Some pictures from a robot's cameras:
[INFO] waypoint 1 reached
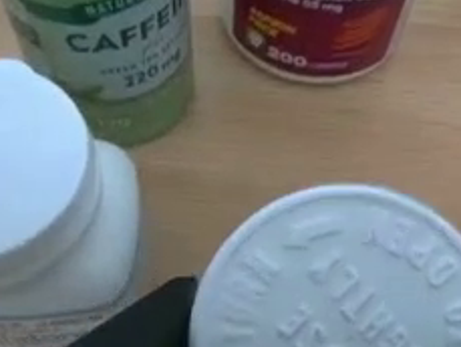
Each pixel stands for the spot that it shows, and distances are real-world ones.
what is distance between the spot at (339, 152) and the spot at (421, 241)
It comes to 0.118 m.
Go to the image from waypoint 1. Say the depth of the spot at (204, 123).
0.212 m from the camera.
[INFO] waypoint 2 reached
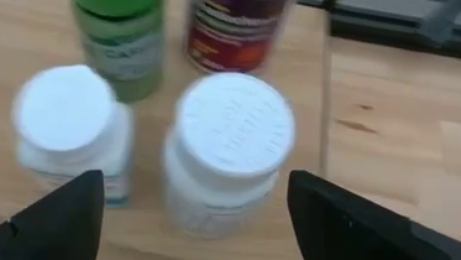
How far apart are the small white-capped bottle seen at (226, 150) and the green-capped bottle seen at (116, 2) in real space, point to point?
Roughly 0.087 m in a straight line.
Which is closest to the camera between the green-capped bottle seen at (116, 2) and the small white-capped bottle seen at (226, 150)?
The small white-capped bottle is nearer.
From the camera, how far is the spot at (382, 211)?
It's roughly 0.086 m from the lens.
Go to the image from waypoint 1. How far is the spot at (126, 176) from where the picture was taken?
Around 0.135 m.
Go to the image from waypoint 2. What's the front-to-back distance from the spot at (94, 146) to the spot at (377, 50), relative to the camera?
About 0.206 m.
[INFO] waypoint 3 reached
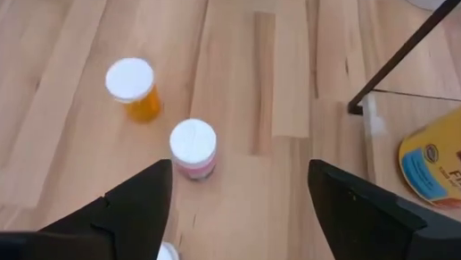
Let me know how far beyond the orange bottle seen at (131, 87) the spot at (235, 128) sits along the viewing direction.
By about 0.062 m.
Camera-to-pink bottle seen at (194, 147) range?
The camera is 0.234 m from the pink bottle seen at (194, 147).
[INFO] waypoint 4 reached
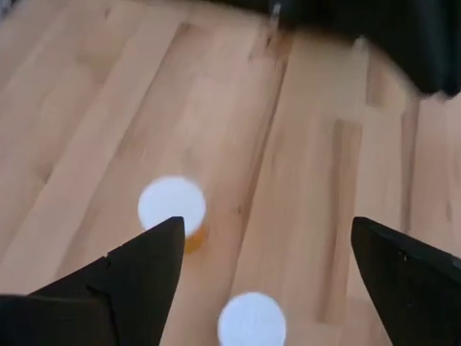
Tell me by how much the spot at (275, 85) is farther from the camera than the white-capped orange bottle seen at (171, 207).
Approximately 0.137 m.
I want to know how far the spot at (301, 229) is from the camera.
It's roughly 0.276 m from the lens.
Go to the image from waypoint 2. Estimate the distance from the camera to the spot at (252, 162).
That's 0.138 m.
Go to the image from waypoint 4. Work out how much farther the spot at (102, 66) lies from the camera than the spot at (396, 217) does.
About 0.065 m.
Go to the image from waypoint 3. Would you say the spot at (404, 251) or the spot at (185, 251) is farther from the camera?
That's the spot at (185, 251).
